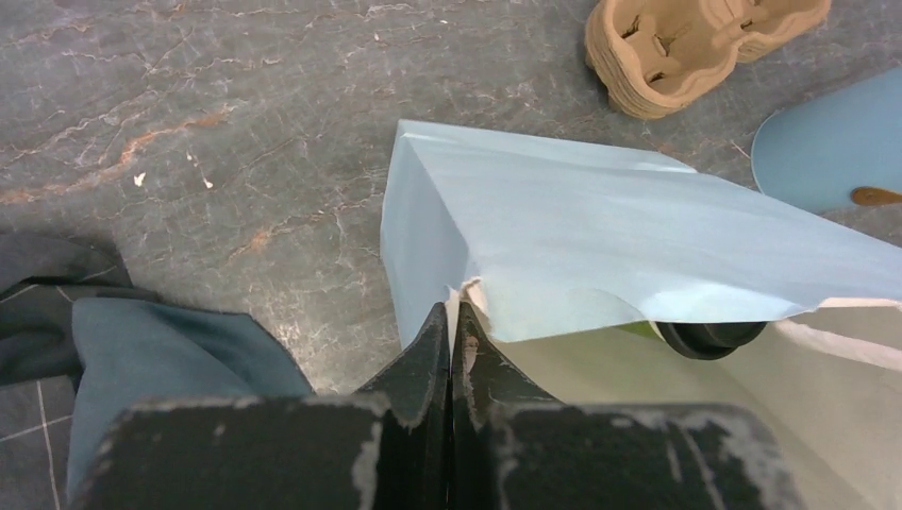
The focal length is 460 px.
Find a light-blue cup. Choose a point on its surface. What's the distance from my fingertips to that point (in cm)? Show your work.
Where the fingertips would meet: pixel (452, 314), depth: about 14.9 cm
Light-blue cup: pixel (828, 143), depth: about 37.6 cm
Ahead = object depth - fingertip depth = 37.6 - 14.9 = 22.7 cm
Right of the fingertips: about 30.8 cm
Down from the fingertips: about -11.2 cm
Total distance = sqrt(ahead^2 + right^2 + down^2) = sqrt(22.7^2 + 30.8^2 + (-11.2)^2) = 39.9 cm
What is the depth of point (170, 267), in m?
0.342
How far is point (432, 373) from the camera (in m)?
0.090
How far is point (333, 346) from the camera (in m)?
0.364
